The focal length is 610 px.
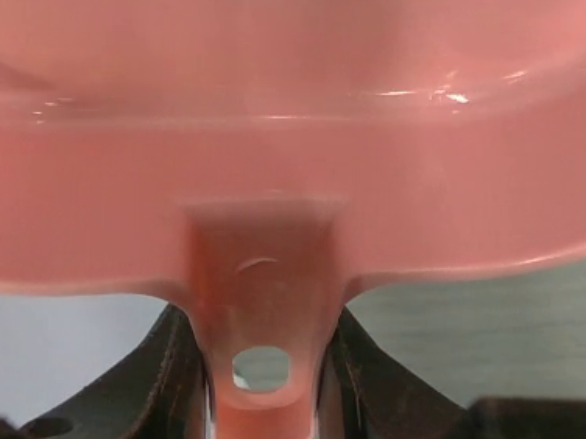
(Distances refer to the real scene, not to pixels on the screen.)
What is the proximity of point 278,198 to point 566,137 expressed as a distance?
0.046m

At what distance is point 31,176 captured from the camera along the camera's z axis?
98 millimetres

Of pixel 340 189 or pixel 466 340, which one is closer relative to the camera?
pixel 340 189

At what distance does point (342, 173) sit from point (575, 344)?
22.2 centimetres

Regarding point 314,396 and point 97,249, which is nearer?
point 97,249

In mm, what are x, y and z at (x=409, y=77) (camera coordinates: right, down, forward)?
(19, -23, 102)

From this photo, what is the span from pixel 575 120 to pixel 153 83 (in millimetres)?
67

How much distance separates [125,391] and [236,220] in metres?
0.031

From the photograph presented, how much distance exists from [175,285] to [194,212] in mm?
12

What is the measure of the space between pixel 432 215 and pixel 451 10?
1.24 inches

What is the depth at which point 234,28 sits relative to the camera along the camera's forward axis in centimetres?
9.4

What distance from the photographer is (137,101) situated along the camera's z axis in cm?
10.2

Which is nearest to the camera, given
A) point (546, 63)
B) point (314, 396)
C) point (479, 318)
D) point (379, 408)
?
point (379, 408)

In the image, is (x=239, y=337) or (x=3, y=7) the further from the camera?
(x=239, y=337)

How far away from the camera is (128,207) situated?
0.099m

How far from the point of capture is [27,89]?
0.098 metres

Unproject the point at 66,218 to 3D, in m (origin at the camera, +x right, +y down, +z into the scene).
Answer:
(-0.036, 0.000, 0.097)

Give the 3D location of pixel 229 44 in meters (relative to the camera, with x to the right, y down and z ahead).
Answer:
(-0.010, -0.027, 0.096)

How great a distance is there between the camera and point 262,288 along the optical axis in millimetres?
107

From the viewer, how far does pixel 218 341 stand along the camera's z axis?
115 mm

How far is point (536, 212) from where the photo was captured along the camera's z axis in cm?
9.5

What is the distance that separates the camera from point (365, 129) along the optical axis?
0.104 metres

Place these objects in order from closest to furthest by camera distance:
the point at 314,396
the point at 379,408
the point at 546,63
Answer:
the point at 379,408 → the point at 546,63 → the point at 314,396
